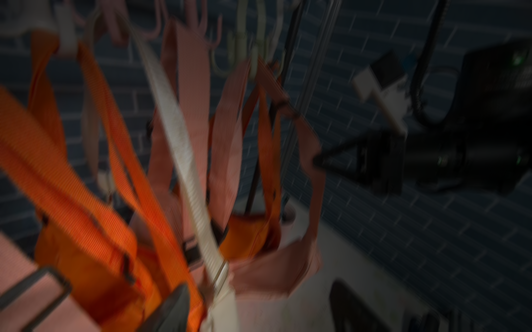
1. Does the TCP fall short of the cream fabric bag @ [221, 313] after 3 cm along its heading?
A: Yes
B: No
A
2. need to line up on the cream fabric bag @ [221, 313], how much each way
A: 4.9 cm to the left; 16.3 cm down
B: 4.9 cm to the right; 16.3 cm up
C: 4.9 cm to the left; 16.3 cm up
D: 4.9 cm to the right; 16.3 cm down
A
